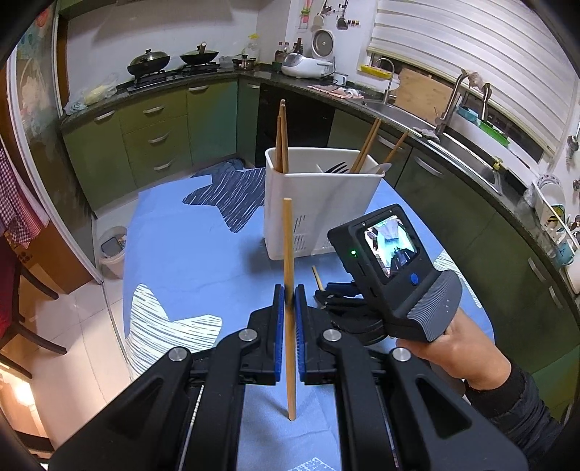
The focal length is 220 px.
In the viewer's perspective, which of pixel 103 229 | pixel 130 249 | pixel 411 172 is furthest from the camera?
pixel 103 229

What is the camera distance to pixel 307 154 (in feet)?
0.88

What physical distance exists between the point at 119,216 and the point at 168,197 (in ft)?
4.21

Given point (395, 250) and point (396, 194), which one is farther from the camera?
point (396, 194)

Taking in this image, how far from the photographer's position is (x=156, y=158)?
129.5cm

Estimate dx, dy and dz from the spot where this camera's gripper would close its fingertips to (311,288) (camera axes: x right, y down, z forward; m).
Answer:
(0.034, 0.039, 0.180)

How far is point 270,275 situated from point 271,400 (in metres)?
0.17

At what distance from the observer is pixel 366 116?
2.556 feet

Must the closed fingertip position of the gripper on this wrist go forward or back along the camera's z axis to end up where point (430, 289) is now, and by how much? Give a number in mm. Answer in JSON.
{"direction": "forward", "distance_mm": 21}

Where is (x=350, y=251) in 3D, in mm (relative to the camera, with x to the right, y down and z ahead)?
(48, 11, 167)

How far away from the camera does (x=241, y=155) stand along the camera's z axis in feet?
5.63

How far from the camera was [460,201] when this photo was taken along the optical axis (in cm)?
62.5

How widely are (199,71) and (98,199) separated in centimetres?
115.8

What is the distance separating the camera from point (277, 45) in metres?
1.34

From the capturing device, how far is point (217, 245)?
1.121 ft

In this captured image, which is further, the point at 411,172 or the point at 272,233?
the point at 411,172

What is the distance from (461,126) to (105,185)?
224.7cm

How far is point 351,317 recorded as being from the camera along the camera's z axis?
0.18m

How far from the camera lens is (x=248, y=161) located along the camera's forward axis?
5.520ft

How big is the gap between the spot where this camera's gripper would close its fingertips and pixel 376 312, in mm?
81

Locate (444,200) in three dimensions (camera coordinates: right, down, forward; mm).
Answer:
(586, -139, 679)

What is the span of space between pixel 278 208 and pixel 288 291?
149 millimetres

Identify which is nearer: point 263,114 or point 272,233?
point 272,233

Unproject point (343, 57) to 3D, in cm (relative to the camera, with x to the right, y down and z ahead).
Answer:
(38.6, -124.5, 113.9)

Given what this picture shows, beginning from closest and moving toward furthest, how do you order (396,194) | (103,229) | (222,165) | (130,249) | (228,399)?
1. (228,399)
2. (130,249)
3. (396,194)
4. (103,229)
5. (222,165)

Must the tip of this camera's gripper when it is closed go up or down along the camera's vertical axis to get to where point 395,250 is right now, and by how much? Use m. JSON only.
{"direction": "up", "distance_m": 0.024}

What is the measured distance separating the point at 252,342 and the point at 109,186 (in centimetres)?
167.2
